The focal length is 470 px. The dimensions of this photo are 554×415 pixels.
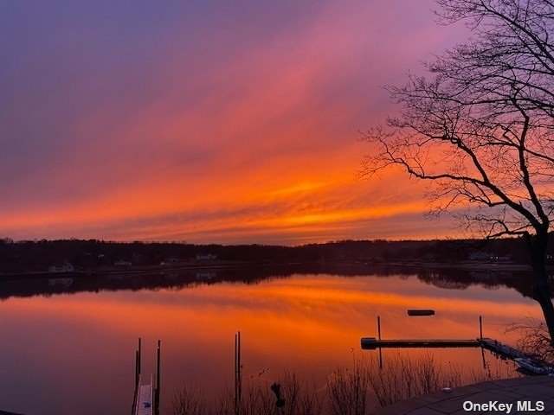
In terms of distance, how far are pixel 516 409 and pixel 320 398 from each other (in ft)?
41.7

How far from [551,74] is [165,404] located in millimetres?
18117

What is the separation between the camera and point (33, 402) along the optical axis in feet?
66.2

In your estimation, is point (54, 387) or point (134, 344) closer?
point (54, 387)

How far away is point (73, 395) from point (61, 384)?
2.47 metres

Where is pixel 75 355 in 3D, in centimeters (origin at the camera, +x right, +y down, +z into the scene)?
(-1266, 934, 2941)

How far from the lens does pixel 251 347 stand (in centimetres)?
2952

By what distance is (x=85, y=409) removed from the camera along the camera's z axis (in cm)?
1886

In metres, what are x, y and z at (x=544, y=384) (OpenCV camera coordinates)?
(4.15, 2.75, 7.26)

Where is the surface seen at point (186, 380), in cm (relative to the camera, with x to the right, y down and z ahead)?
(-424, 813, 2191)

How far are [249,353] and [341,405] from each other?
16.3 meters

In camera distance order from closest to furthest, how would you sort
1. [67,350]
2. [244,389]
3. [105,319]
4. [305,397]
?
[305,397], [244,389], [67,350], [105,319]

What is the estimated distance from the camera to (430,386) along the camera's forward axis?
15367mm

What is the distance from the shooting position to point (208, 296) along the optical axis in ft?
214

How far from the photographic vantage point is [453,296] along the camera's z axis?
59219mm

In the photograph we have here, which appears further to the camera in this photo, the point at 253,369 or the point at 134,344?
the point at 134,344

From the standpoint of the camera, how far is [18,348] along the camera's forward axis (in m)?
32.2

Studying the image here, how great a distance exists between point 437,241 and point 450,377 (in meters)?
11.2

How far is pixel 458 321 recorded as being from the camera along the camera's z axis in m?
39.8

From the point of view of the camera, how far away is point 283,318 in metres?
42.2

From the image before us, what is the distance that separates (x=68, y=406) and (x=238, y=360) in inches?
297

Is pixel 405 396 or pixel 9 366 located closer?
pixel 405 396

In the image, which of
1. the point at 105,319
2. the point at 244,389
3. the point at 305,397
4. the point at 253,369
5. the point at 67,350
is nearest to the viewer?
the point at 305,397
